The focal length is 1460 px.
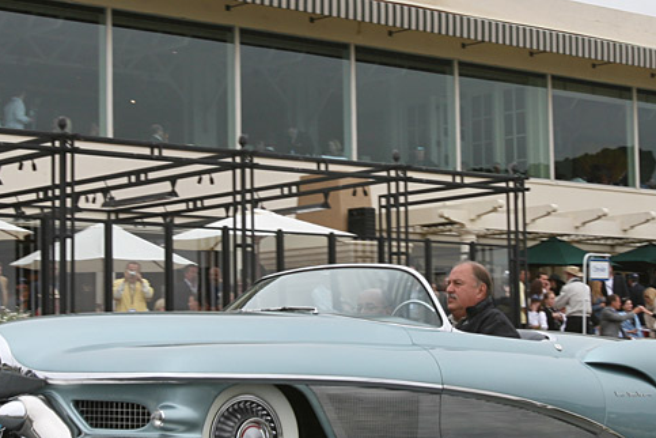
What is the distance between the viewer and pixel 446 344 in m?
7.97

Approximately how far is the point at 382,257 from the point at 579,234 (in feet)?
34.6

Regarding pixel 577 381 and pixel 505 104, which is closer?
pixel 577 381

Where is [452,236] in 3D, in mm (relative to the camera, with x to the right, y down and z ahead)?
(2462, 334, 28778)

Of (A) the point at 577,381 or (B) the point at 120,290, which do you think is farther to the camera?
(B) the point at 120,290

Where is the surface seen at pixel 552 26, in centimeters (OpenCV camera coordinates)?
(502, -430, 3254)

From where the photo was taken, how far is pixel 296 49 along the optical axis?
28308 mm

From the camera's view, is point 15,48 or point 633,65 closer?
point 15,48

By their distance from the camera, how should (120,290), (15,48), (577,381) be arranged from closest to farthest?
(577,381) < (120,290) < (15,48)

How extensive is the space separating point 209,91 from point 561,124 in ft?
29.7

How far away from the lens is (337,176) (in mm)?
19057

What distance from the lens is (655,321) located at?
23.3m

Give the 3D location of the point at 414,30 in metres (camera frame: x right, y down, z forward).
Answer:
(1.72, -3.73, 28.85)

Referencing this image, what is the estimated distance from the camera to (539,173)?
31.8 metres

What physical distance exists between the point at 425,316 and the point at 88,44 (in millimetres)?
18355

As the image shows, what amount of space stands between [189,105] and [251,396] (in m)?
19.9

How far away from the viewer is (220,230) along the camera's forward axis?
21.2m

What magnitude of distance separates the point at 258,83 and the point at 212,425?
69.0 feet

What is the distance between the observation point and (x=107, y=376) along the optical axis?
265 inches

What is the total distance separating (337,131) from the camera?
28.7m

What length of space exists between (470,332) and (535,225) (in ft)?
69.7

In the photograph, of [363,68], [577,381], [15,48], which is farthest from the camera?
[363,68]

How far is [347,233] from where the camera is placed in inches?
992
